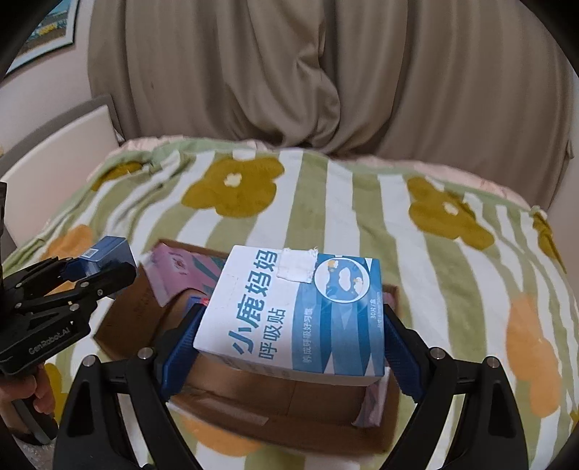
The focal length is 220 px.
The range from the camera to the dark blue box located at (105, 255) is 12.9 cm.
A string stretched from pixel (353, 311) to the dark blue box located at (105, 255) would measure 17.6 cm.
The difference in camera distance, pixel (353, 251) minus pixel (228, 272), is 26.9 cm.
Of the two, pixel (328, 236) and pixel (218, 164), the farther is pixel (218, 164).
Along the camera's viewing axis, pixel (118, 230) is 40.7 cm out.
